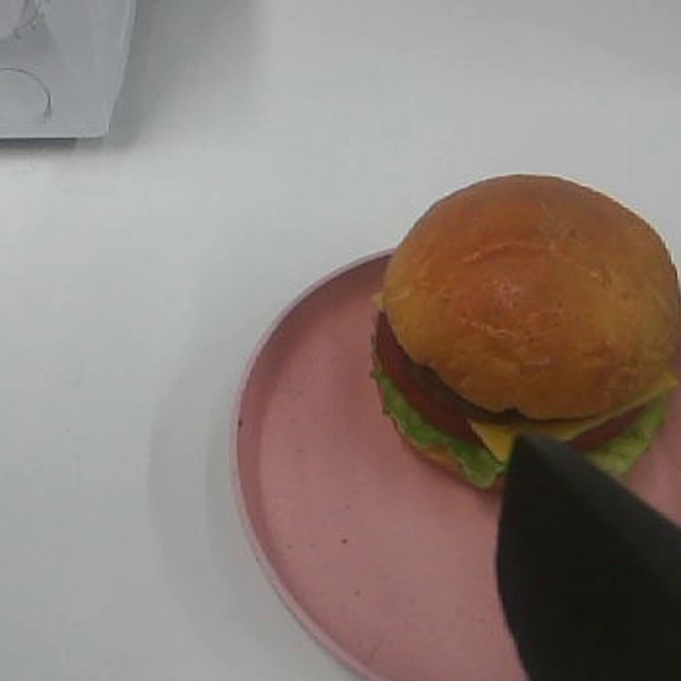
Estimate the camera's range to the burger @ 534,323. Round it.
Answer: From the lens, the burger @ 534,323 is about 33 centimeters away.
Does the round pink plate @ 344,532 lie closer than 20 centimeters to the tips of the claw? Write 1 for yes and 0 for no.
Answer: 0
What is the lateral distance, with direction, from the gripper tips to the burger @ 534,323? Round it.
Answer: Lining my fingers up with the burger @ 534,323 takes a sideways move of 11 centimeters to the right.
